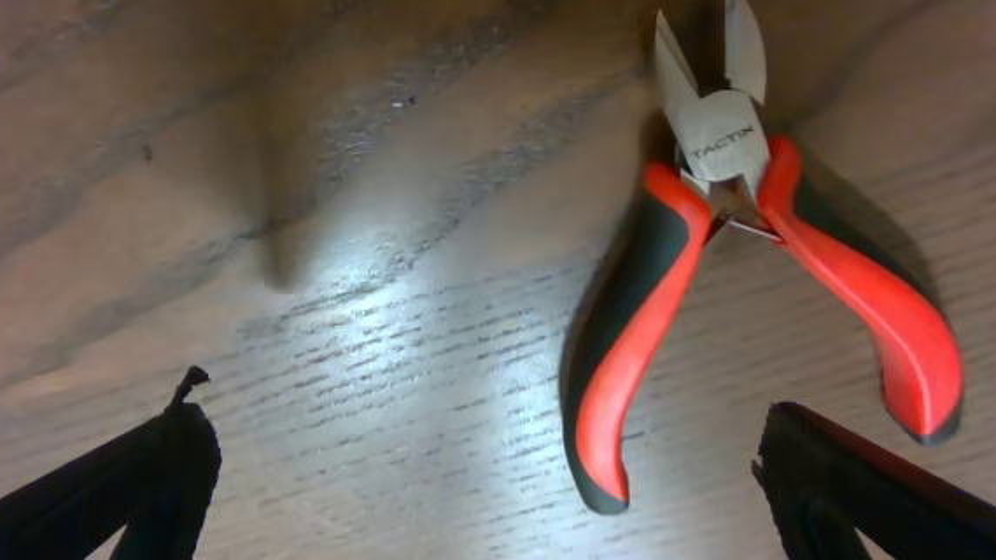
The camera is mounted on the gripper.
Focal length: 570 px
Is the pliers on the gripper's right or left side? right
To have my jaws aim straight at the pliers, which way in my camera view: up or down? up
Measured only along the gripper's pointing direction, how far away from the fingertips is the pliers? 1.9 cm
